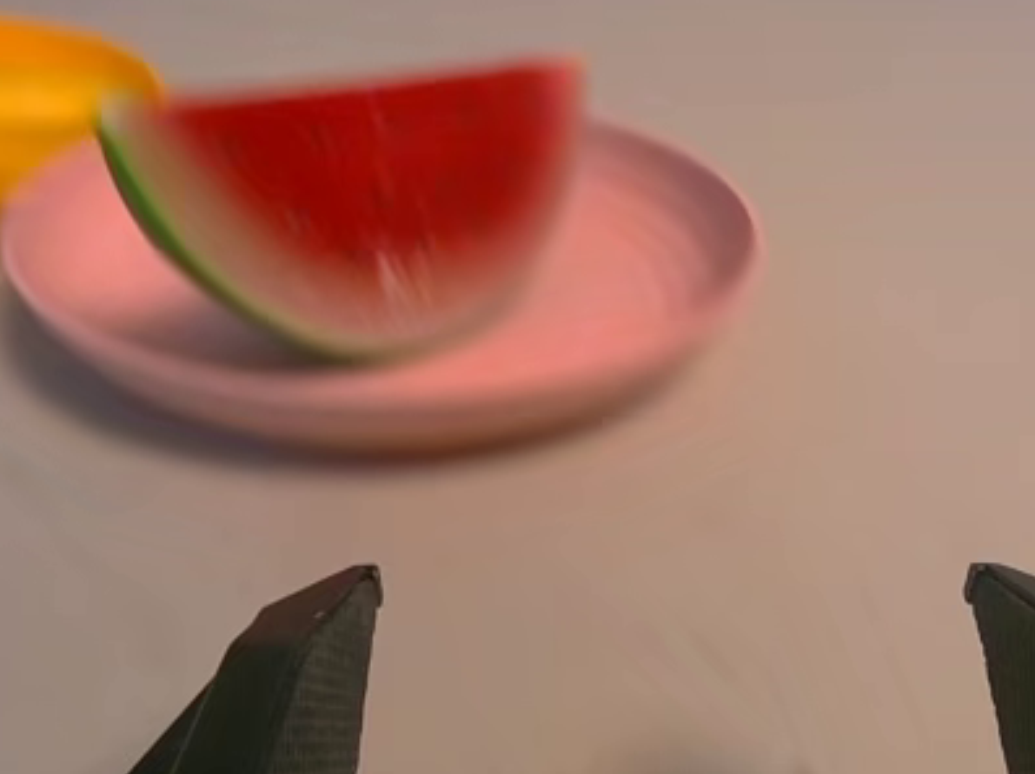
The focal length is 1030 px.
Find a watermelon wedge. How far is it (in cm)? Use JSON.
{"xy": [374, 217], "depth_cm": 23.3}
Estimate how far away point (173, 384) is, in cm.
22.6
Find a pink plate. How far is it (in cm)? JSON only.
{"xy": [650, 261], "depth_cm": 31.2}
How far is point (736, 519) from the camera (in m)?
0.24
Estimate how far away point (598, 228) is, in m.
0.33
